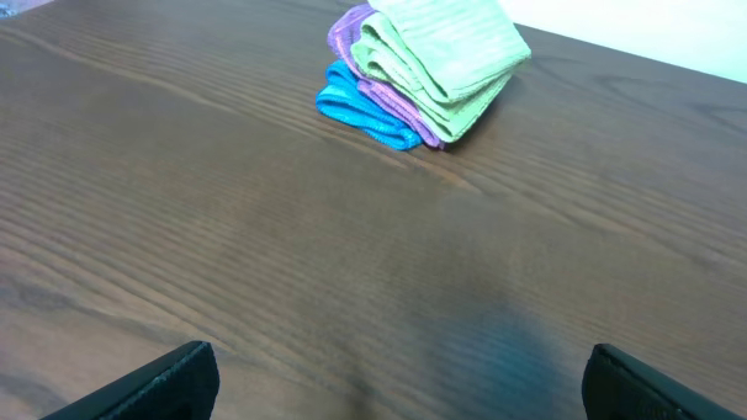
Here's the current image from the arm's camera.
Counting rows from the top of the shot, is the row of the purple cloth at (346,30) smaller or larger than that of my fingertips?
Smaller
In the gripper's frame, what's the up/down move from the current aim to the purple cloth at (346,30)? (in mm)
71 mm up
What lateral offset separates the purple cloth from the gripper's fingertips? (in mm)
39 mm to the left
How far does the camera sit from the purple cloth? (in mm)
Roughly 313 mm
